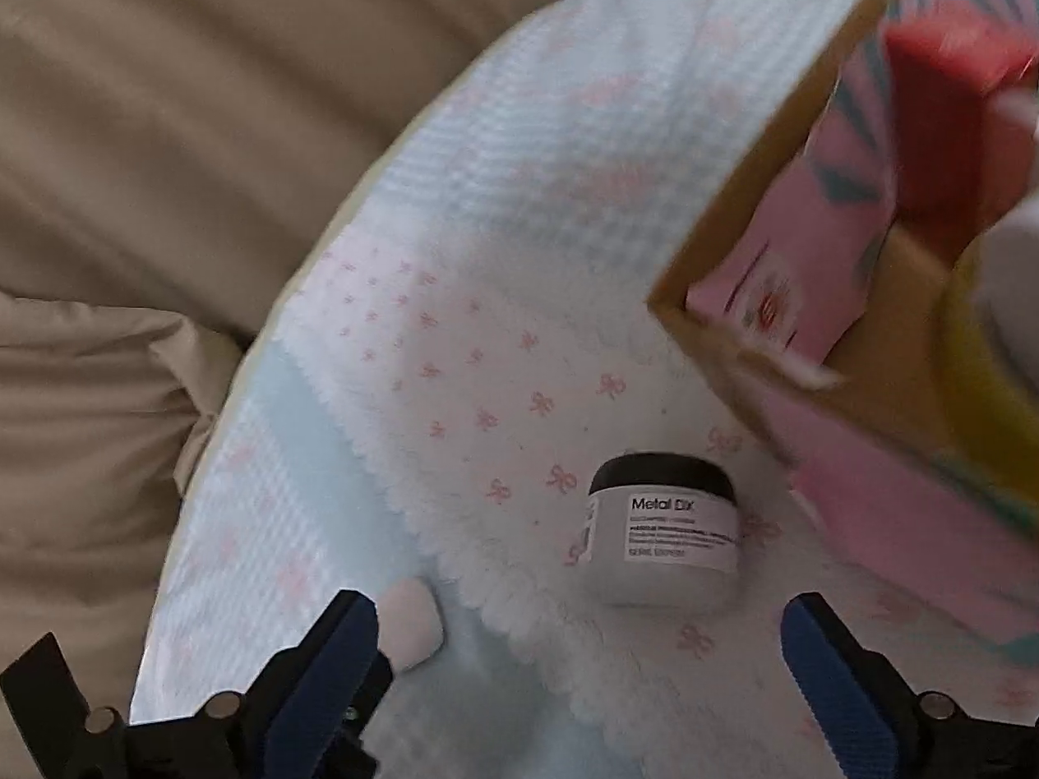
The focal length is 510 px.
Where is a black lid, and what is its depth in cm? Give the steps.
Pixel: (640, 468)
Edges: (596, 470), (730, 480)
Span in the image = sqrt((730 - 596)^2 + (480 - 470)^2) = 134 px
Physical span: about 4.8 cm
Depth = focal length * physical span / span in the image = 510 * 4.8 / 134 = 18.3 cm
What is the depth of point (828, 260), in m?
0.15
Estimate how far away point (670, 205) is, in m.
0.25
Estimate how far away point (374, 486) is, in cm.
30.6
